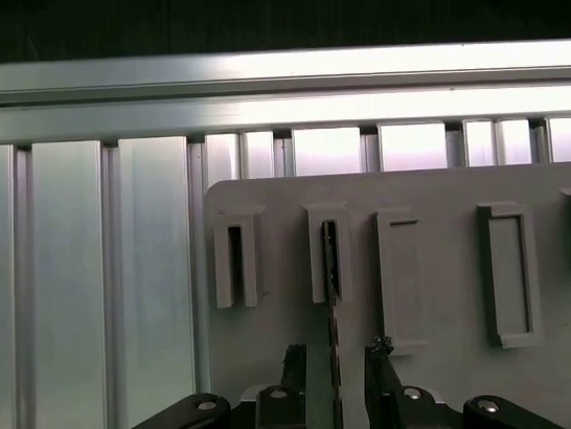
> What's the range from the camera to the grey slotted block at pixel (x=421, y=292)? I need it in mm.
174 millimeters
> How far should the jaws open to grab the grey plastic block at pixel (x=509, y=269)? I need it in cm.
2.1 centimeters
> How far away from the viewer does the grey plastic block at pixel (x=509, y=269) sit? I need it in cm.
17.2 centimeters
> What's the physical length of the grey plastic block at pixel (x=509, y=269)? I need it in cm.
5.9 centimeters
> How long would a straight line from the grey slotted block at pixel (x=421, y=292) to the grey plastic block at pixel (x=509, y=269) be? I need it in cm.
3.8 centimeters
